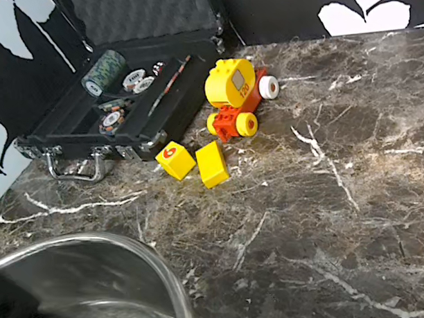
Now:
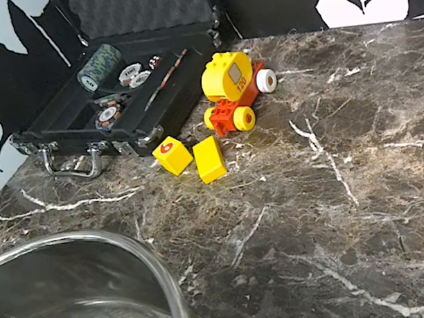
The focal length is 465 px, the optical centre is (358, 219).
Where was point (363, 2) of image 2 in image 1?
[365, 11]
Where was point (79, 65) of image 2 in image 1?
[83, 70]
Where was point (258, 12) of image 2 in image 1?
[261, 19]
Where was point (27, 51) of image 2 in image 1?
[32, 56]
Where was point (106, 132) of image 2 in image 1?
[109, 137]
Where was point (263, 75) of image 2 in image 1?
[266, 81]
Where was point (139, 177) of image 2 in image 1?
[142, 181]
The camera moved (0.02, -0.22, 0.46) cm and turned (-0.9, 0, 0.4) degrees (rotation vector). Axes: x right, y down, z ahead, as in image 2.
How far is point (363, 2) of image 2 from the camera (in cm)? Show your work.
In image 1: (365, 11)
Lens distortion: small, but non-square pixels can throw off triangulation
Depth: about 60.4 cm
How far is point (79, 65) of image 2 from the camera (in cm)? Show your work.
In image 1: (83, 70)
Lens distortion: small, but non-square pixels can throw off triangulation
Depth: about 75.9 cm
